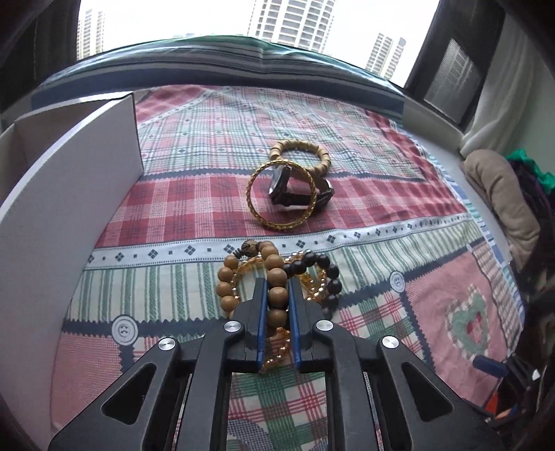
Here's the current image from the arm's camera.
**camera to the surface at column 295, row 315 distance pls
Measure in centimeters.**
8.7 cm

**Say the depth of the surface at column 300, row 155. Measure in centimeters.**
28.8 cm

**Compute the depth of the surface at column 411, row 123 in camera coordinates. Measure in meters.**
0.610 m

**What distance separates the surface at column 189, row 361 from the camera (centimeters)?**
6.1 cm

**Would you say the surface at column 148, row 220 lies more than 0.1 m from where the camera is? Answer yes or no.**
yes

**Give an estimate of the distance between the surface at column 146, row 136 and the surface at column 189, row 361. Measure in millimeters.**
313 mm

